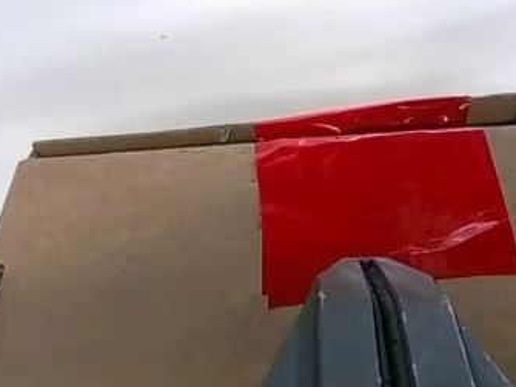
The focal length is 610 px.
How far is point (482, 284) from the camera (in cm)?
11.0
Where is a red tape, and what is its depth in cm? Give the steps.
Location: (413, 198)
Edge pixels: (262, 225), (500, 192)
Size in the image = √((500 − 262)² + (225 − 192)²) = 240 px
Real size ≈ 4.7 cm
Distance from the camera = focal length × real size ÷ size in the image = 610 × 4.7 ÷ 240 = 11.9 cm
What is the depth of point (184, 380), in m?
0.10
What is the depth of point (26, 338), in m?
0.10
